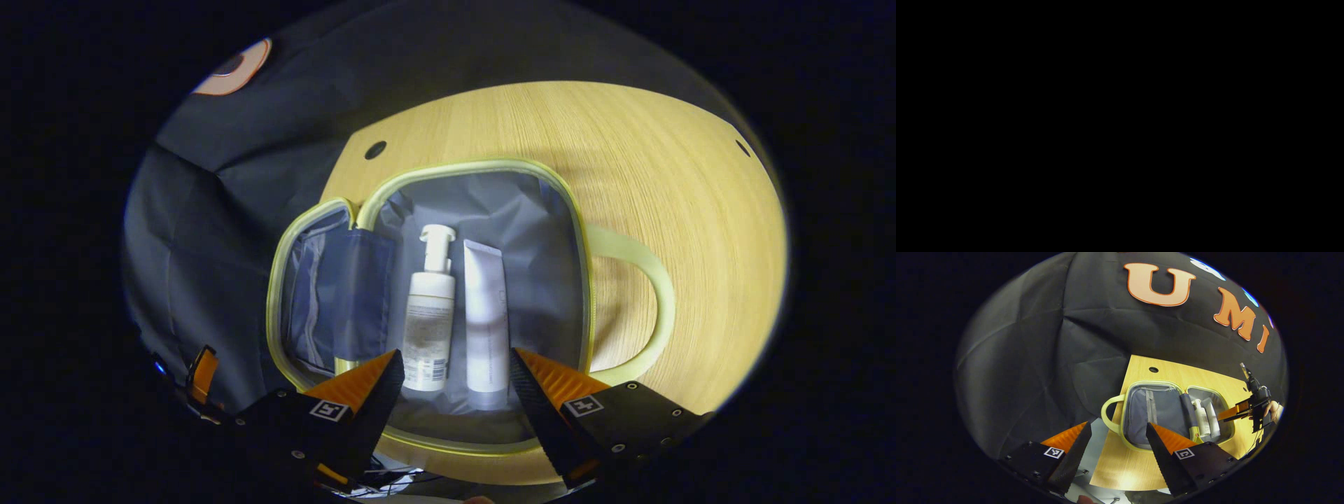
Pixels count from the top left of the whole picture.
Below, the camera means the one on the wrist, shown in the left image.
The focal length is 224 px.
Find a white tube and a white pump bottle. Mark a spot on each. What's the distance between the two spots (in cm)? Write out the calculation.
White tube: pixel (484, 325), depth ≈ 18.8 cm
White pump bottle: pixel (429, 316), depth ≈ 19.8 cm
Offset across the image ≈ 5.1 cm
Depth offset = 19.8 - 18.8 = 1.0 cm
Straight-line distance = √(offset across the image² + depth offset²) = √(5.1² + 1.0²) = 5.2 cm
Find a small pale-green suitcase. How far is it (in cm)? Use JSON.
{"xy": [580, 230], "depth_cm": 14.0}
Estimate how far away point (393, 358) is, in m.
0.13
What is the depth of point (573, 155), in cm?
23.1
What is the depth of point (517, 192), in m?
0.20
